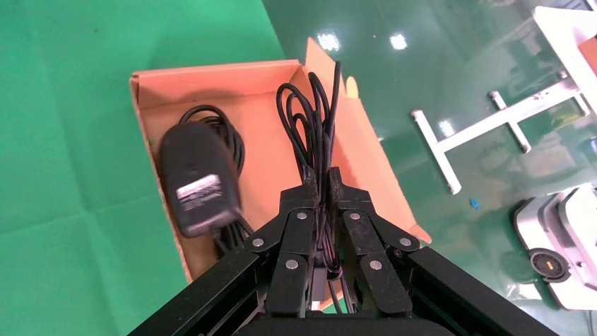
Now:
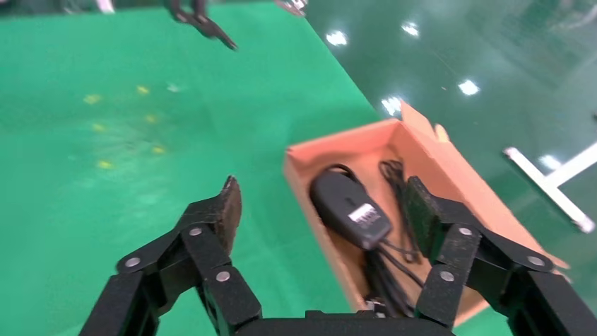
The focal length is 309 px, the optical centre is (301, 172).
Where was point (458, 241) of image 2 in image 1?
on the gripper
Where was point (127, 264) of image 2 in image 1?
on the gripper
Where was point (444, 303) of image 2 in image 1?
on the gripper
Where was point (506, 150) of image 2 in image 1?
[414, 112]
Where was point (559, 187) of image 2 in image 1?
[445, 153]
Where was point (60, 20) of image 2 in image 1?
out of view
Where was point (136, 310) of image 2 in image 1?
on the gripper
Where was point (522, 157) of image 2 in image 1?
[425, 121]
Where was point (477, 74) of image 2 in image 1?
[408, 30]
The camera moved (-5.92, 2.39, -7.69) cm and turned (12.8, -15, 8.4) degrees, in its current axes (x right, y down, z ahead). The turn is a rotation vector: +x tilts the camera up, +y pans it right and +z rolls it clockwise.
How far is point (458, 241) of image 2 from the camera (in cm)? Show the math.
Same point in image 1: it moves with the camera, so can't triangulate
Estimated depth ≈ 10.0 cm
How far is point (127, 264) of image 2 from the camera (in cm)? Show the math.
Same point in image 1: it moves with the camera, so can't triangulate
Estimated depth ≈ 9.2 cm
